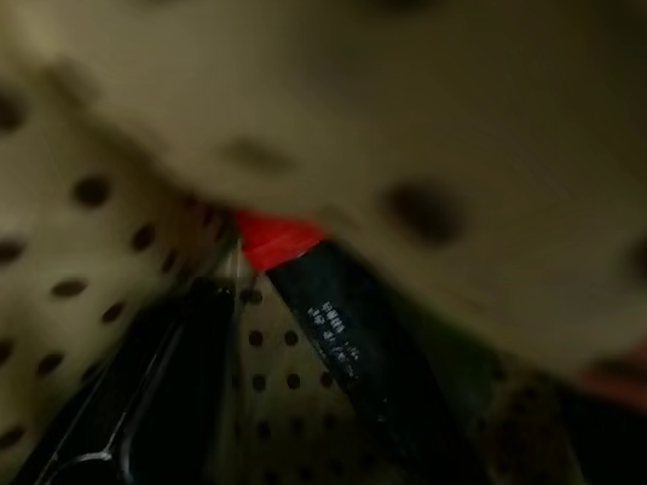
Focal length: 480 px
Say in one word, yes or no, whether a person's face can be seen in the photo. No
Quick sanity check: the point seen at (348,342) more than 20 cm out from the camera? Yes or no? no
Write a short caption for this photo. Dark objects among spotted fabric
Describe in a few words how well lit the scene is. Dim and shadowy
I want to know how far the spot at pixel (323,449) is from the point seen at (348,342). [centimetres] about 3.2 cm
